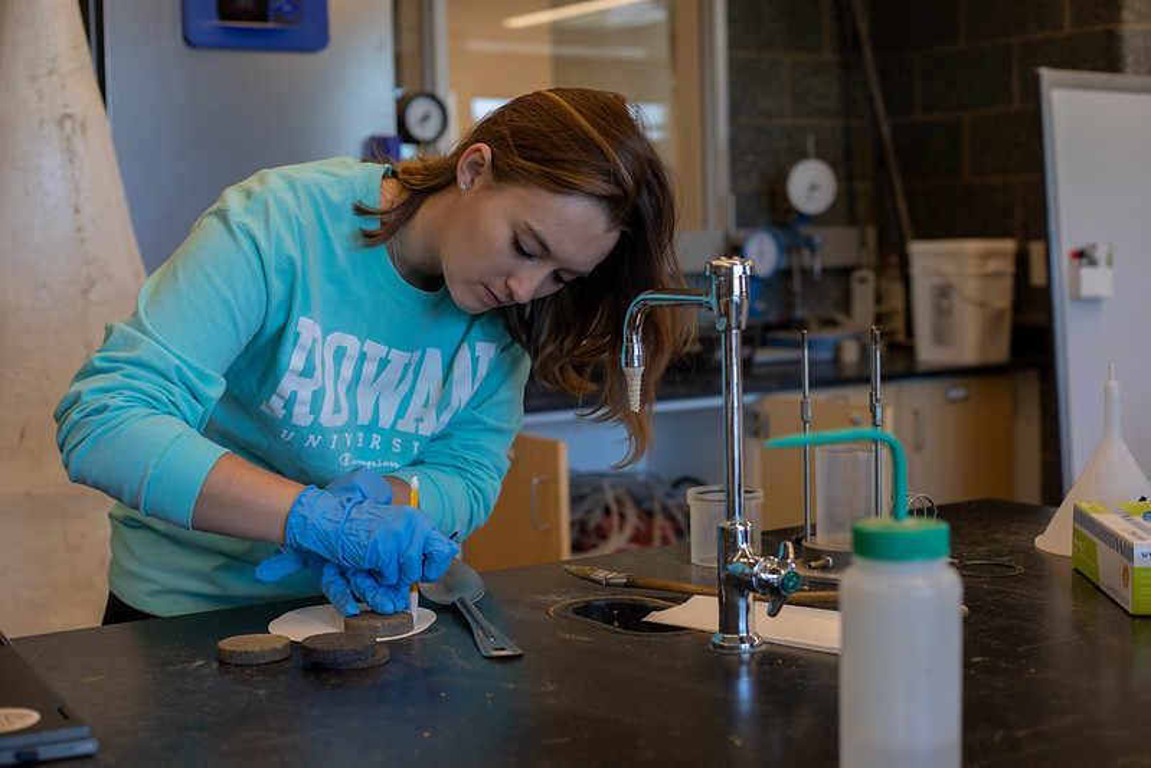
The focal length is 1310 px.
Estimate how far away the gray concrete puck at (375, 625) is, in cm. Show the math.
Edge pixels: (343, 625), (415, 625)
True size ≈ 7.2 cm
Apparent size = 415 - 343 = 72 px
Depth = focal length · true size / apparent size = 1310 · 7.2 / 72 = 131.0 cm
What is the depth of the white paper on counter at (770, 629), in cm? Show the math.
Edge pixels: (651, 612), (841, 639)
True size ≈ 19.8 cm
Apparent size = √((841 - 651)² + (639 - 612)²) = 192 px
Depth = focal length · true size / apparent size = 1310 · 19.8 / 192 = 135.1 cm
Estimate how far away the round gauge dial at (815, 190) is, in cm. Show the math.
Edge pixels: (811, 157), (811, 216)
True size ≈ 18.9 cm
Apparent size = 216 - 157 = 59 px
Depth = focal length · true size / apparent size = 1310 · 18.9 / 59 = 419.6 cm
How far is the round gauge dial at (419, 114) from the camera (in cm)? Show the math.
Edge pixels: (422, 91), (422, 145)
True size ≈ 13.9 cm
Apparent size = 145 - 91 = 54 px
Depth = focal length · true size / apparent size = 1310 · 13.9 / 54 = 337.2 cm
